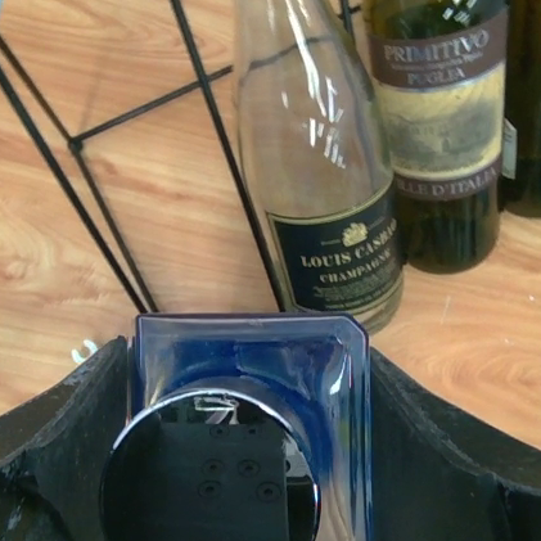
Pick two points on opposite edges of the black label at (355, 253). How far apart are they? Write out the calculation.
Real span: about 6.8 cm
Opposite edges: (286, 268), (398, 245)
Apparent span = sqrt((398 - 286)^2 + (268 - 245)^2) = 114 px
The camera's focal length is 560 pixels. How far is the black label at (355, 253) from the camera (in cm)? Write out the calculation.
Distance = focal length * real span / apparent span = 560 * 6.8 / 114 = 33.4 cm
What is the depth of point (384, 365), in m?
0.12
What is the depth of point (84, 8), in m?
0.43
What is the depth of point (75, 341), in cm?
40.2
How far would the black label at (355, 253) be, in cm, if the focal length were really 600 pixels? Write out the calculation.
Distance = focal length * real span / apparent span = 600 * 6.8 / 114 = 35.8 cm
